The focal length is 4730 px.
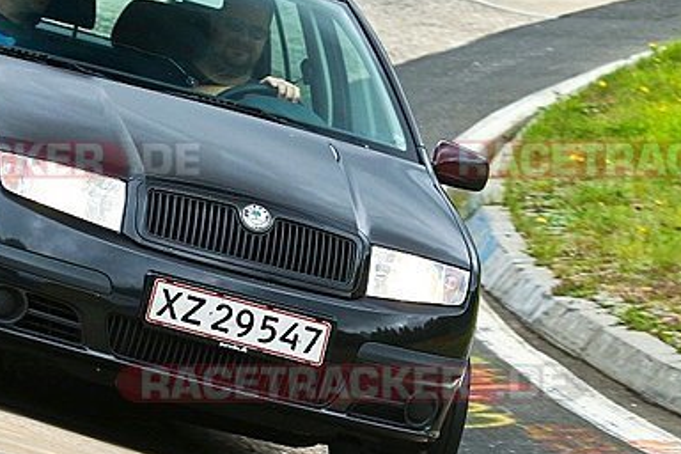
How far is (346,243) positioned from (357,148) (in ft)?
5.18

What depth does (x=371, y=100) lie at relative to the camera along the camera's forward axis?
17.0 m

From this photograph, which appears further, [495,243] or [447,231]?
[495,243]

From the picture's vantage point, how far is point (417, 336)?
1462 cm

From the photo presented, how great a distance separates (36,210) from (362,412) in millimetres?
1256

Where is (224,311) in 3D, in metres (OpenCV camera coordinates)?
(-0.35, 0.25, 14.07)

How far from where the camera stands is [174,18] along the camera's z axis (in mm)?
16498

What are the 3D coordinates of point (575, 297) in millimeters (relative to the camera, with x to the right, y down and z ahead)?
(1087, 324, 21891)

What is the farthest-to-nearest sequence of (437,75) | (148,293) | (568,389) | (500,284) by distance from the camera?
(437,75) → (500,284) → (568,389) → (148,293)

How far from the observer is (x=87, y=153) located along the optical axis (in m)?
14.4

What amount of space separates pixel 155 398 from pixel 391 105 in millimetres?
3015

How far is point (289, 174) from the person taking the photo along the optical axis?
14.9 meters

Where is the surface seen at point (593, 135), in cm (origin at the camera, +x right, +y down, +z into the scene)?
(155, -56, 2898)

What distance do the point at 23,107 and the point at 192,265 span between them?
3.26 ft

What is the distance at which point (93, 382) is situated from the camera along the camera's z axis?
559 inches

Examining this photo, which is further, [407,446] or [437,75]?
[437,75]

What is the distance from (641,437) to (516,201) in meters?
7.76

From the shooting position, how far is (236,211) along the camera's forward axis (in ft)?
47.0

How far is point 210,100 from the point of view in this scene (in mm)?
15866

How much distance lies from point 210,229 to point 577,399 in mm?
5236

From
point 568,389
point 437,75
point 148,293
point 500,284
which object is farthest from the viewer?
point 437,75

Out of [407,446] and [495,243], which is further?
[495,243]

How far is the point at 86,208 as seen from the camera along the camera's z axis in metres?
14.1
